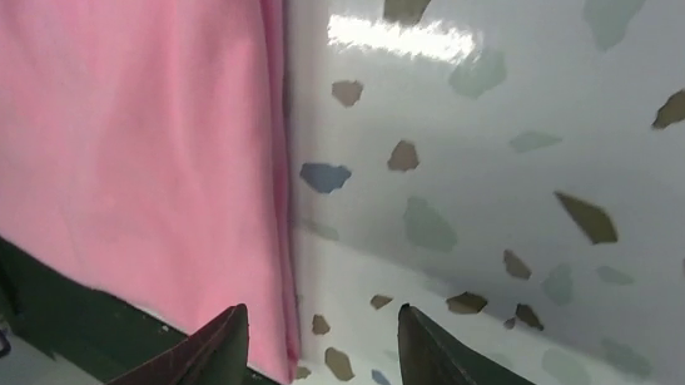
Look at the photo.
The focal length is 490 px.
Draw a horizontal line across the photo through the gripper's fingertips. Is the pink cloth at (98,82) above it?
Yes.
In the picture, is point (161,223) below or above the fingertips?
In the picture, point (161,223) is above the fingertips.
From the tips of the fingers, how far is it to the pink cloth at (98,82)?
It measures 4.6 in.
